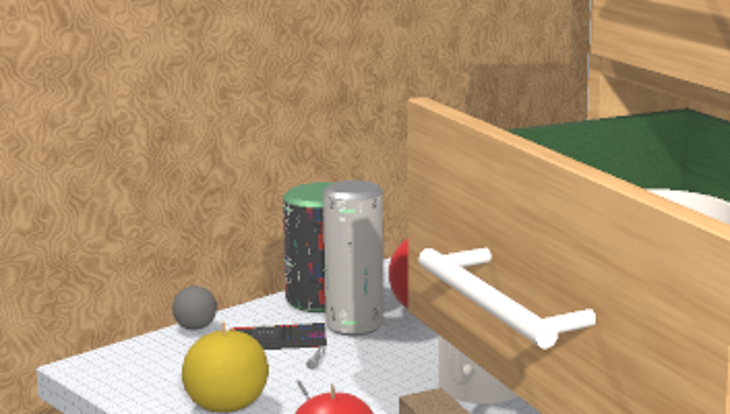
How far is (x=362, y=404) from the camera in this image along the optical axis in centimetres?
89.6

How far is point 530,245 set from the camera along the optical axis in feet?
2.027

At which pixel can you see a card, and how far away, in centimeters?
(288, 336), 115.4 centimeters

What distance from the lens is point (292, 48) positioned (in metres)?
1.561

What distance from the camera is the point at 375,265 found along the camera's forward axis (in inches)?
44.76

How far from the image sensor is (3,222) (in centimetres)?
136.6

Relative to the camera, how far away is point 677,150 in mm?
806

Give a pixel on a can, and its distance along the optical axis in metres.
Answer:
[352,257], 1.126 metres
